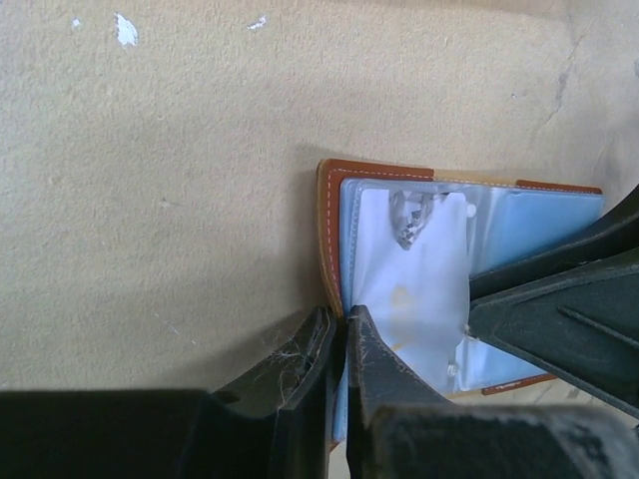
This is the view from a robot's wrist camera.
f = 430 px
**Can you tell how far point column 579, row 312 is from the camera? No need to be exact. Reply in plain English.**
It's about 15 cm away.

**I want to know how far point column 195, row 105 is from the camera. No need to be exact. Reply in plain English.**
Roughly 13 cm from the viewpoint.

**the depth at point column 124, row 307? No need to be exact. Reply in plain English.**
Approximately 13 cm.

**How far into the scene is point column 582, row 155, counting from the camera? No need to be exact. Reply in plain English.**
I'd estimate 21 cm.

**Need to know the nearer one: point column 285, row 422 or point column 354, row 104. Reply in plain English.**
That would be point column 285, row 422.

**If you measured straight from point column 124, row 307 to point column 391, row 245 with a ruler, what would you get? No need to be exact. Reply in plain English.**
The distance is about 9 cm.

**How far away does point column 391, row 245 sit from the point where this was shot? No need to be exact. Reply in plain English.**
It's about 15 cm away.

